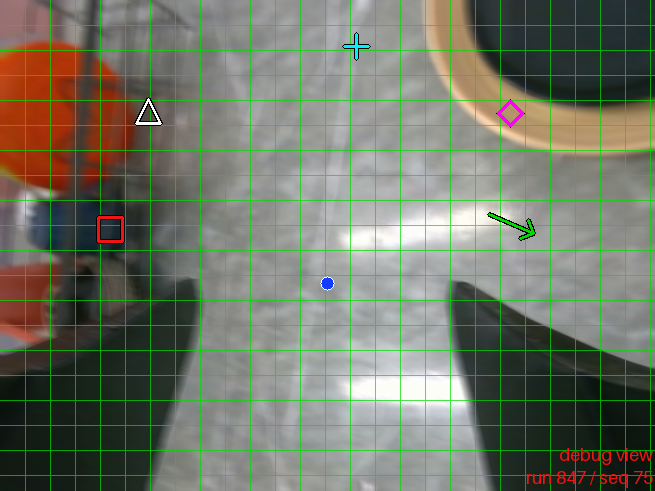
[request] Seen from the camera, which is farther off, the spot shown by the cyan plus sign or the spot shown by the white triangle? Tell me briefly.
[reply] The spot shown by the white triangle.
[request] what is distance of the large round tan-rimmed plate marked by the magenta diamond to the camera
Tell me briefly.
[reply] Estimated at 25 cm.
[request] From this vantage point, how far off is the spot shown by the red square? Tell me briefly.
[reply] 47 cm, roughly.
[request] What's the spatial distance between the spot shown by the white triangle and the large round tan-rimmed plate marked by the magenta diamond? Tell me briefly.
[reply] Just about 41 cm.
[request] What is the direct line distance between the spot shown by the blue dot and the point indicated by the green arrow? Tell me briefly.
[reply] Just about 16 cm.
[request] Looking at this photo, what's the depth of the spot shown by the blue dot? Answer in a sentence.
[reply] The spot shown by the blue dot sits about 35 cm away.
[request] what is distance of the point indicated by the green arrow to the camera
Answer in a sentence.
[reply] It's about 26 cm away.
